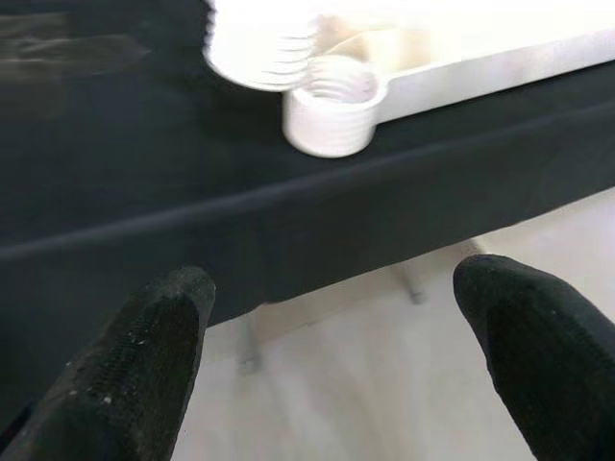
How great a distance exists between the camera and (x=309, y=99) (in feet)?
0.70

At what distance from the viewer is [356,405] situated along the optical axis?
873mm

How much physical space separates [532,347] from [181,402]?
66 millimetres

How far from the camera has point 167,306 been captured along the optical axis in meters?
0.07

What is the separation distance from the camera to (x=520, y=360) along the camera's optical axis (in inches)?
2.88

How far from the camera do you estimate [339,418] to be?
2.796 ft

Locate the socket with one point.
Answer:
[331, 115]

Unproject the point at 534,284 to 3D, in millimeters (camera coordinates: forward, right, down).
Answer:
(75, 44, 11)

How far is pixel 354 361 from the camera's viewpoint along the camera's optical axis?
942 millimetres

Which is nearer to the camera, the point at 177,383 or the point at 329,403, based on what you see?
the point at 177,383

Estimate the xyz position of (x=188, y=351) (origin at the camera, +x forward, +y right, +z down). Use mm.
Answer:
(79, -24, 24)

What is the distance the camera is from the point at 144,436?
61mm

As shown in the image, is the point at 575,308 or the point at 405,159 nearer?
the point at 575,308

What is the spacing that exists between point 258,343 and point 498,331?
915 mm

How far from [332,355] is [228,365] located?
249 mm

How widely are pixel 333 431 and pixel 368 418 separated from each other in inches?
3.29

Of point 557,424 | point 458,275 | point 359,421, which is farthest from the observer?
point 359,421

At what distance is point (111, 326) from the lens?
69 mm
